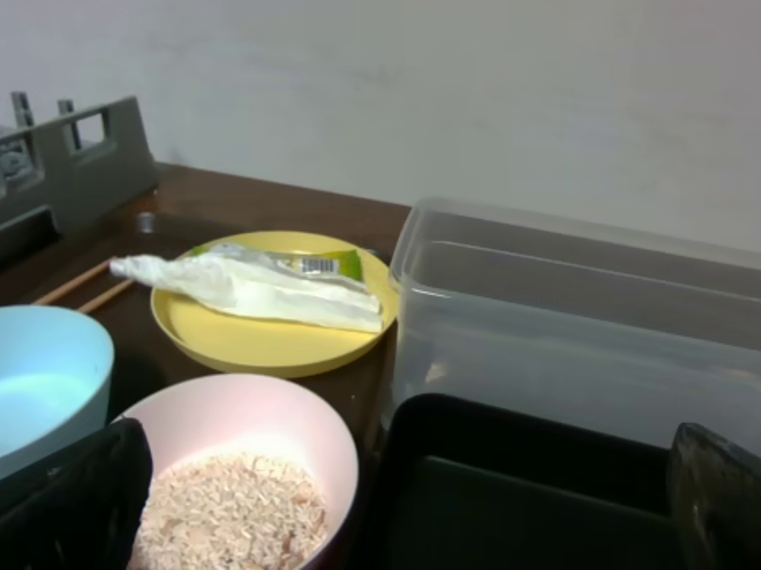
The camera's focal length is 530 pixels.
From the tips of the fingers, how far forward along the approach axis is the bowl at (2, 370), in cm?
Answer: That'd be 18.2 cm.
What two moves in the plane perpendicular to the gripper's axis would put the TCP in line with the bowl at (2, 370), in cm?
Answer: Move the gripper 23.7 cm left and 10.7 cm down.
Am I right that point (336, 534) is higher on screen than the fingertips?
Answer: No.
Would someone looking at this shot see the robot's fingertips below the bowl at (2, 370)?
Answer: Yes.
